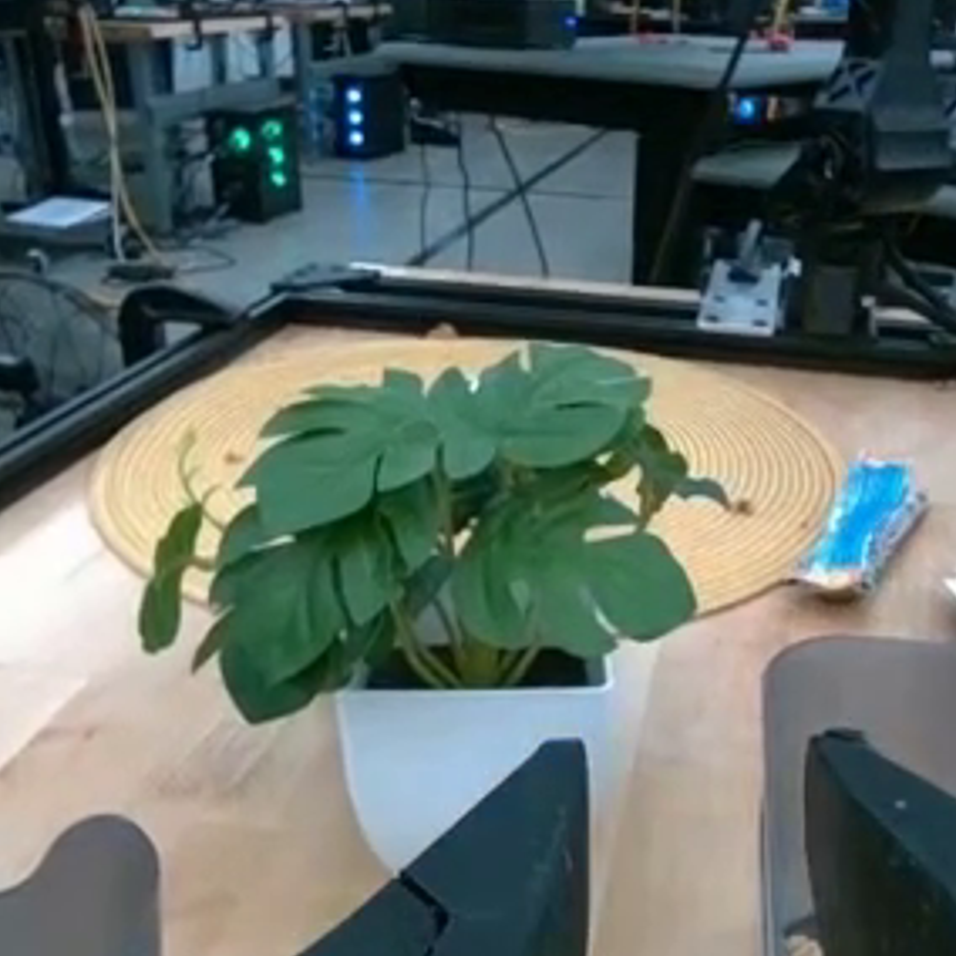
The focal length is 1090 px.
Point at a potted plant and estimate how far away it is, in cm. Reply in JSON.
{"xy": [439, 567], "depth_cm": 22.6}
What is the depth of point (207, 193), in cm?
478.4
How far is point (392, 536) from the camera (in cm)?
21.8
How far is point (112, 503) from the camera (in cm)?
48.8
